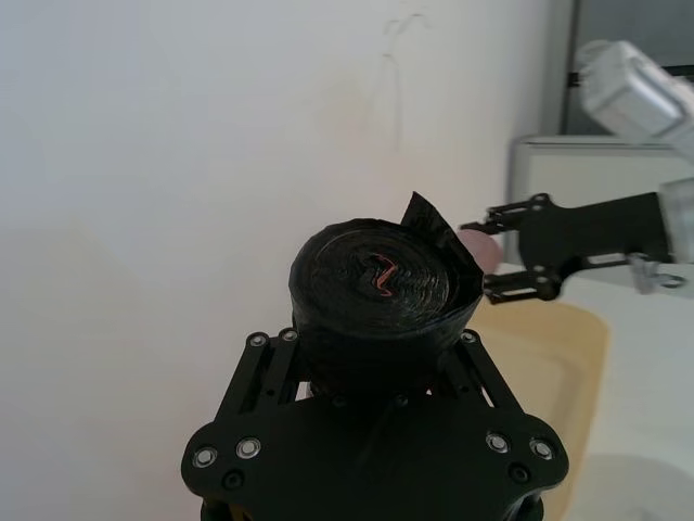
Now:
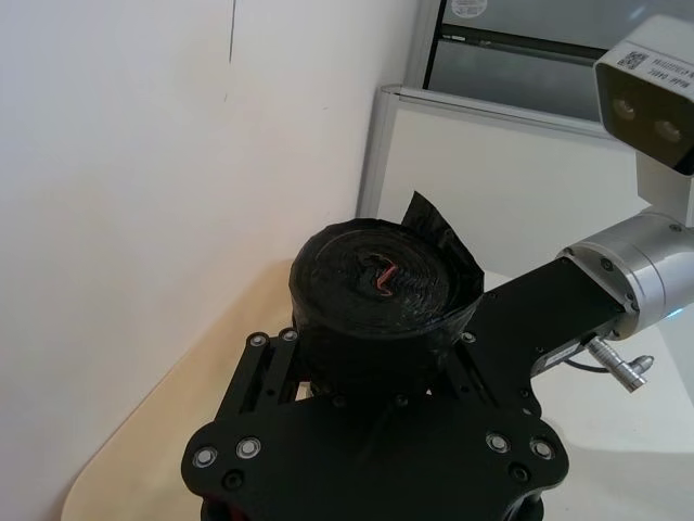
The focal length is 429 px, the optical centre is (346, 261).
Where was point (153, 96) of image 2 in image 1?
[355, 196]
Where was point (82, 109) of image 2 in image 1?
[327, 210]
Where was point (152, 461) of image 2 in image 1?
hidden
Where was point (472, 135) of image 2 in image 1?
[607, 169]
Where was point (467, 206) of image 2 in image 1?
hidden
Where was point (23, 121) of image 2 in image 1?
[307, 221]
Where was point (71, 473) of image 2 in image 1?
hidden
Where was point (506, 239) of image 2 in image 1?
hidden
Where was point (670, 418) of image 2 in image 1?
out of view
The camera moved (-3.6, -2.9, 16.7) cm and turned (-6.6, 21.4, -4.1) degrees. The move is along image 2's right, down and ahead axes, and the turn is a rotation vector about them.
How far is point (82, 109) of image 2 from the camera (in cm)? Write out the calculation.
Match in image 1: (327, 210)
Lens distortion: small
Without the rotation = (327, 210) rotated by (6.6, -21.4, 4.1) degrees = (159, 144)
Disparity in x = 159 - 82 = 77 px
Pixels from centre = 159 - 346 = -187 px
Depth = (focal length × move right - pixels from centre × move ahead) / disparity = (429 × (-3.6) - (-187) × 16.7) / 77 = (-1544.4 - (-3122.9)) / 77 = 1578.5 / 77 = 20.5 cm
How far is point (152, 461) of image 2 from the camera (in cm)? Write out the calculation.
Match in image 1: hidden, so can't triangulate
Depth ≈ 31.7 cm
